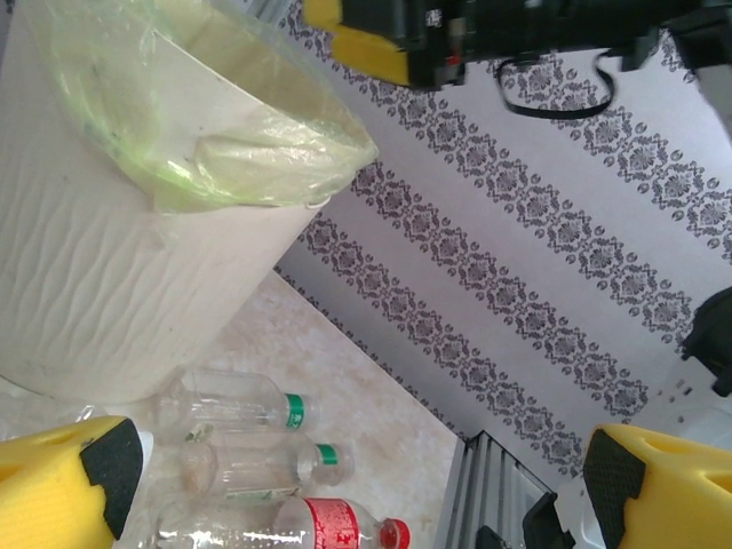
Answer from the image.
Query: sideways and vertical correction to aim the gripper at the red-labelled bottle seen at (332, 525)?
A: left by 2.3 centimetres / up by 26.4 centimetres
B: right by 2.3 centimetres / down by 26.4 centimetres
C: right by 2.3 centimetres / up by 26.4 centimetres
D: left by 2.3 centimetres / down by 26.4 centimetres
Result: D
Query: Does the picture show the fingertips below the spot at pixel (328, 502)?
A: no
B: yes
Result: A
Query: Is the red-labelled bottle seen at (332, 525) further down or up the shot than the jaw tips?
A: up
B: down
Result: B
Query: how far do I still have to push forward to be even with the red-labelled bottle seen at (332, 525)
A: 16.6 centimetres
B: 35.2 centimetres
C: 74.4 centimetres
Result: A
